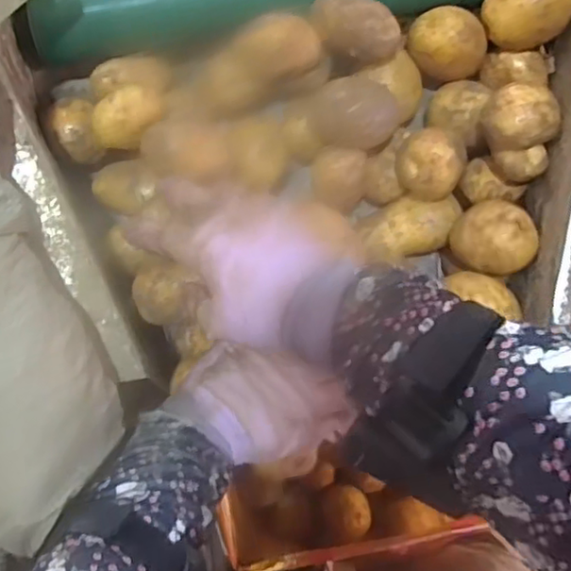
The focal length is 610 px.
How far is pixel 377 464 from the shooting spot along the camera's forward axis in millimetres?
356

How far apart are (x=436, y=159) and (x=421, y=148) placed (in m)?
0.014

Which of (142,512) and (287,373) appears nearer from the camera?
(142,512)

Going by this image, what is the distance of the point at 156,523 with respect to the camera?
0.337 meters

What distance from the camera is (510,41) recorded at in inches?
17.66

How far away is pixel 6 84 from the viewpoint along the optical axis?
0.365 m

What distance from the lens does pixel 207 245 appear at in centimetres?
36.8

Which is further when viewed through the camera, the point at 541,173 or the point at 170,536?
the point at 541,173

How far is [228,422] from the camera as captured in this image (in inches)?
16.34

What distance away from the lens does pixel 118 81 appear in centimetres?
44.6

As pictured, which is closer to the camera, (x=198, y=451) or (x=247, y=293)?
(x=247, y=293)

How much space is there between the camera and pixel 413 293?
32.8 centimetres

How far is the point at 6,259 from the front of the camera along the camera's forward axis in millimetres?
320

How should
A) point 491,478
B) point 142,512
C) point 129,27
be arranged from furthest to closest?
1. point 129,27
2. point 142,512
3. point 491,478

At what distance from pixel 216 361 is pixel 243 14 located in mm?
268

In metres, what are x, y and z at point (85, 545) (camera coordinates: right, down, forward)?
(-0.101, 0.129, 0.315)

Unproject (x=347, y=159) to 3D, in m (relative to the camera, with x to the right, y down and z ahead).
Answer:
(0.043, -0.091, 0.435)

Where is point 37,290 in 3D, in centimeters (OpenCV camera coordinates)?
(-13.9, 0.3, 33.2)

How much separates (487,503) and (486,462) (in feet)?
0.098

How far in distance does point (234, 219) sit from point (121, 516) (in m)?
0.176

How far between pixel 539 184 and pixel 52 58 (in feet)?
1.213

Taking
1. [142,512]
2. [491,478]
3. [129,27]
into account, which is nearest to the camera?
[491,478]

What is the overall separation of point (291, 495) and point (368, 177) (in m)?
0.404
